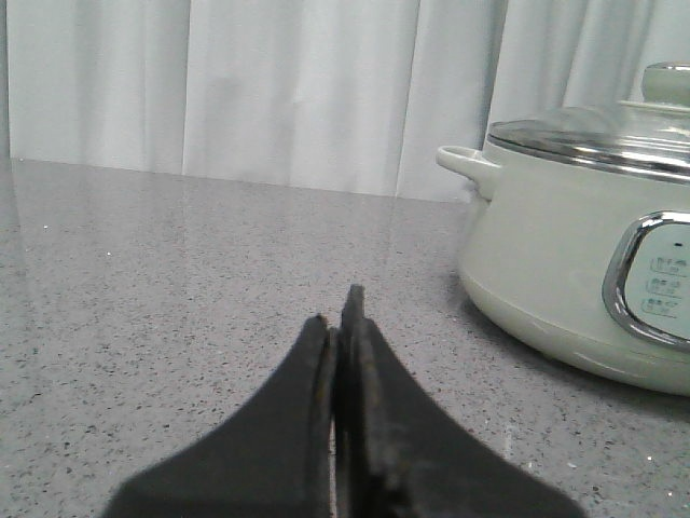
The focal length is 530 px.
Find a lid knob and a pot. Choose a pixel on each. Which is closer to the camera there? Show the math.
Lid knob: pixel (664, 80), depth ≈ 35.3 cm
Pot: pixel (576, 254), depth ≈ 30.3 cm
Compare the depths: 30.3 < 35.3
Closer: pot
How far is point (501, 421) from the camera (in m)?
0.282
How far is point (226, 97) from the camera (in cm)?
74.4
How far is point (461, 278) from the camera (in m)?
0.397
